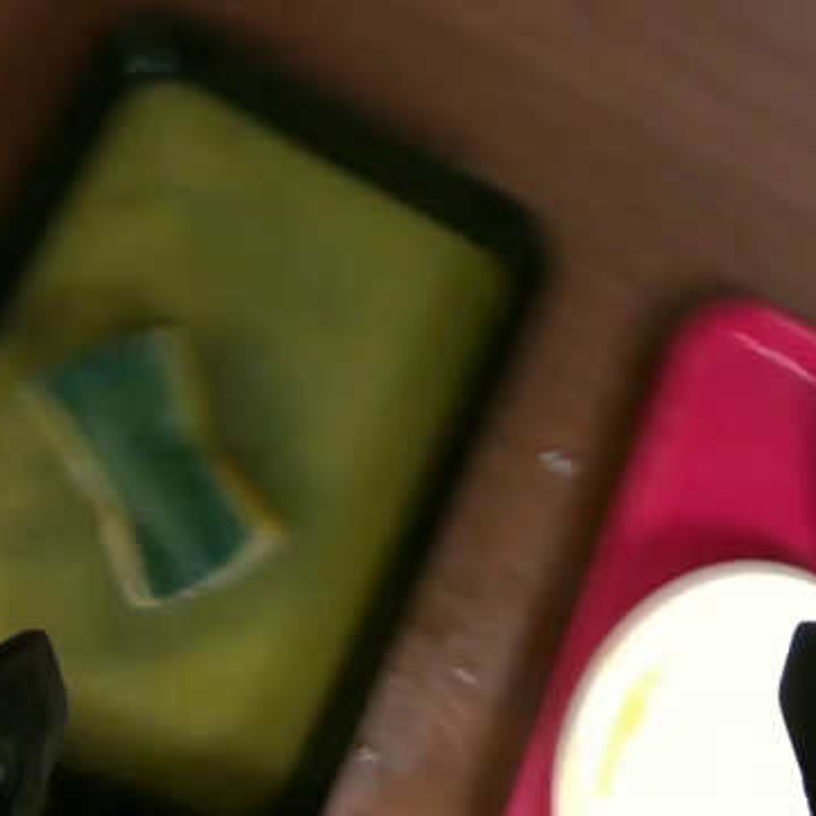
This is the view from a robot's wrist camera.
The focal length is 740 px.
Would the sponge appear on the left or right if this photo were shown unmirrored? left
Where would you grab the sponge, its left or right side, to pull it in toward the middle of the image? right
